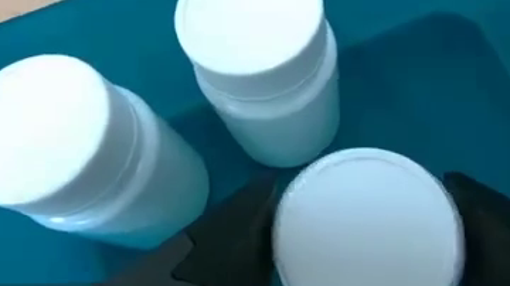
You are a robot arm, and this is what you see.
(1) Suppose a light puff of air blows the white cap at x=369, y=251 slightly toward the camera's right. Do the white cap at x=369, y=251 and the bottle at x=70, y=156 end up further apart or closer together?
Solution: further apart
(2) Would the centre of the photo get closer to the white cap at x=369, y=251 if the white cap at x=369, y=251 were nudged slightly rightward?
Solution: no
